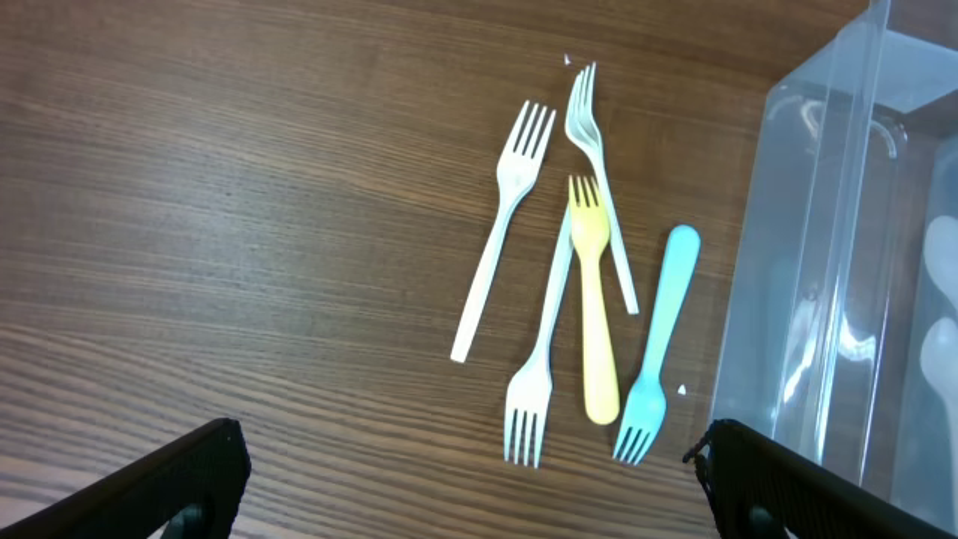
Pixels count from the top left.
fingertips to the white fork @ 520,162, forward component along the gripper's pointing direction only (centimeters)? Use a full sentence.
Depth-wise, along the approach, the white fork @ 520,162 lies in front of the fingers by 24.5 cm.
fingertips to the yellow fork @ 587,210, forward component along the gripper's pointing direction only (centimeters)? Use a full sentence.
Depth-wise, along the approach, the yellow fork @ 587,210 lies in front of the fingers by 22.9 cm.
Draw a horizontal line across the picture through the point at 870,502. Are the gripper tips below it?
No.
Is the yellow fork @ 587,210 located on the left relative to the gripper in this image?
No
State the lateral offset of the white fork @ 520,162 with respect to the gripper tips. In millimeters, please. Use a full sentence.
The lateral move that lines the hand up with the white fork @ 520,162 is 27 mm right.
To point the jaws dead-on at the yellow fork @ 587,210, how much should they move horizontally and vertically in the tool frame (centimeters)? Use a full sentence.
To center the yellow fork @ 587,210 on the tool axis, the gripper moves 7.0 cm right and 3.2 cm down.
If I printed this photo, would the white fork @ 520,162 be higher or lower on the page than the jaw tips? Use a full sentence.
The white fork @ 520,162 is higher in the photo.
